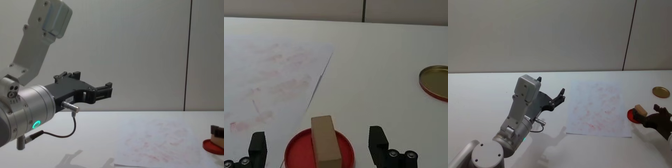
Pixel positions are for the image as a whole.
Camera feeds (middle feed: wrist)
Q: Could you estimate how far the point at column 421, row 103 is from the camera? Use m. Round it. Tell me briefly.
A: The depth of the point at column 421, row 103 is 0.31 metres.
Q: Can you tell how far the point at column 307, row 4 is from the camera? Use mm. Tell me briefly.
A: The point at column 307, row 4 has a depth from the camera of 466 millimetres.
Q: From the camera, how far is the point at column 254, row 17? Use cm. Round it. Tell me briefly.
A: Measured from the camera, the point at column 254, row 17 is 49 centimetres away.
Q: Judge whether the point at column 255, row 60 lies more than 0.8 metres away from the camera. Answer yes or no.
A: no
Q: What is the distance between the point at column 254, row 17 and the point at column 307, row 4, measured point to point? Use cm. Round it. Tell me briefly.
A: The point at column 254, row 17 and the point at column 307, row 4 are 12 centimetres apart.
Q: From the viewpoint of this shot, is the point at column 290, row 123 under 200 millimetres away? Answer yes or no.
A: no
